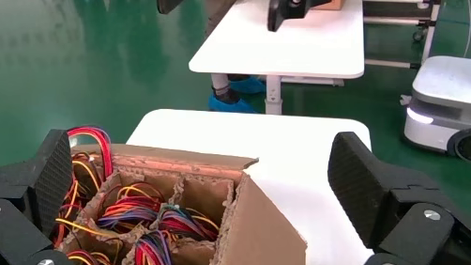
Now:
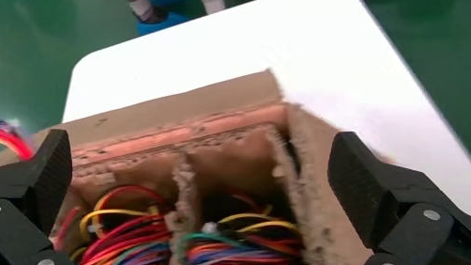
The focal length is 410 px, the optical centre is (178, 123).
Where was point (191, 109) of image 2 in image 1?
[198, 159]
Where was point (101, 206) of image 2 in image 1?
[132, 186]
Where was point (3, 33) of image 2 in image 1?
[99, 64]
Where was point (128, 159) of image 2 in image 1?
[155, 171]
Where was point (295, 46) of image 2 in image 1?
[307, 159]
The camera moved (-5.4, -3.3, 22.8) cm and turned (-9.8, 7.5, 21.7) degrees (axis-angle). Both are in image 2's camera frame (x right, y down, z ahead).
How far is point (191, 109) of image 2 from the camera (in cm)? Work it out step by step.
In image 1: (198, 159)
Lens distortion: small
Without the rotation = (198, 159) rotated by (9.8, -7.5, -21.7) degrees = (144, 90)
Parallax in x = 144 − 191 = -47 px
Pixels from centre = 144 − 178 = -34 px
Depth = (focal length × move right − pixels from centre × move ahead) ÷ parallax = (410 × (-5.4) − (-34) × 22.8) ÷ (-47) = (-2214 − (-775.2)) ÷ (-47) = -1438.8 ÷ (-47) = 30.6 cm
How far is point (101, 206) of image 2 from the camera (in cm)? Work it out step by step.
In image 1: (132, 186)
Lens distortion: small
Without the rotation = (132, 186) rotated by (9.8, -7.5, -21.7) degrees = (93, 140)
Parallax in y = 140 − 206 = -66 px
Pixels from centre = 140 − 123 = 17 px
Depth = (focal length × move down − pixels from centre × move ahead) ÷ parallax = (410 × (-3.3) − 17 × 22.8) ÷ (-66) = (-1353 − 387.6) ÷ (-66) = -1740.6 ÷ (-66) = 26.4 cm
